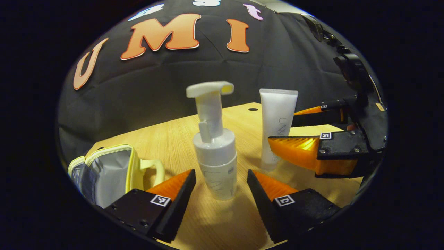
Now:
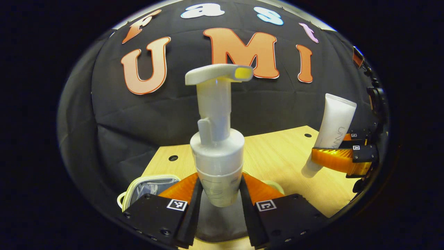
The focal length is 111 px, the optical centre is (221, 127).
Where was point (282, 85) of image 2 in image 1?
[205, 55]
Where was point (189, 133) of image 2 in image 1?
[112, 120]
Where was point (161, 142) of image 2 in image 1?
[94, 135]
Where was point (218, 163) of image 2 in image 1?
moved
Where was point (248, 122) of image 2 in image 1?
[169, 99]
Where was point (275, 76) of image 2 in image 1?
[194, 45]
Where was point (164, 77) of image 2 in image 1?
[92, 68]
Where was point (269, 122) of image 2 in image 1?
hidden
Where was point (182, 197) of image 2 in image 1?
on the gripper
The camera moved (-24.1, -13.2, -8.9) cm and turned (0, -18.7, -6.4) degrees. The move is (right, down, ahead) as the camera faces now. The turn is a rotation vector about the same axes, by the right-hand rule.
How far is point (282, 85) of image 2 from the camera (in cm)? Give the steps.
Same point in image 1: (205, 55)
Lens distortion: too large to triangulate
Depth: about 52.6 cm
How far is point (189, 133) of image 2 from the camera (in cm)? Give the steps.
Same point in image 1: (112, 120)
Lens distortion: too large to triangulate
Depth: about 62.6 cm
